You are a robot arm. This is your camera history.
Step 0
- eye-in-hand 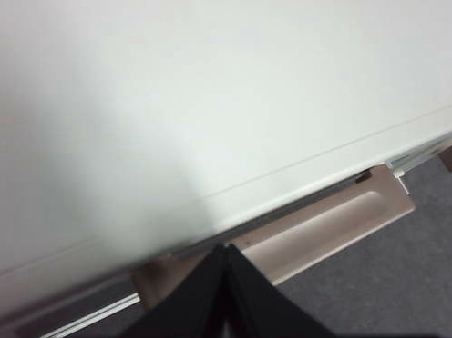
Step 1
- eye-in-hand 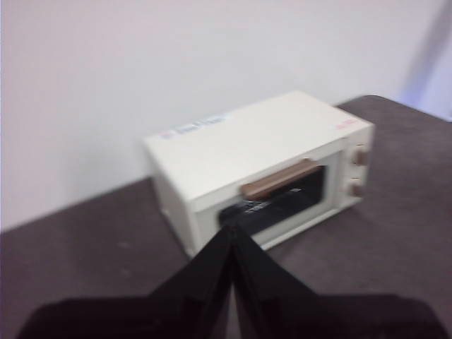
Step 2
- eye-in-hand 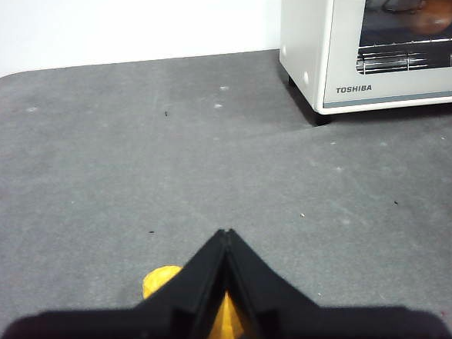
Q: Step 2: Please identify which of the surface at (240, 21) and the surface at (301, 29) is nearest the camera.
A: The surface at (301, 29) is closest.
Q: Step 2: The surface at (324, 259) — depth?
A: Around 0.263 m.
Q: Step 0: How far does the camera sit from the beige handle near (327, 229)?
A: Looks like 0.173 m.
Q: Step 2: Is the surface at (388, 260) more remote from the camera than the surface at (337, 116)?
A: no
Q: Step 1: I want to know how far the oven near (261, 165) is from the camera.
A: Its depth is about 0.494 m.
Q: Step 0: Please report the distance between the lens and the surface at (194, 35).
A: Estimated at 0.185 m.
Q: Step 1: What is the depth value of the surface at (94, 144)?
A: The surface at (94, 144) sits about 0.727 m away.
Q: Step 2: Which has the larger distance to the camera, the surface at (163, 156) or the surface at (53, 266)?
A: The surface at (163, 156), by depth.
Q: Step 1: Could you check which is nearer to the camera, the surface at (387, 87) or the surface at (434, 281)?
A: Looks like the surface at (434, 281).
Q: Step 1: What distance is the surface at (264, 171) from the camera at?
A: Approximately 0.486 m.
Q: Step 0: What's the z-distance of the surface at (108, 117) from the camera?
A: Close to 0.154 m.
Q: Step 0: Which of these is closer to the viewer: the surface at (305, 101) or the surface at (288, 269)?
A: The surface at (288, 269) is in front.
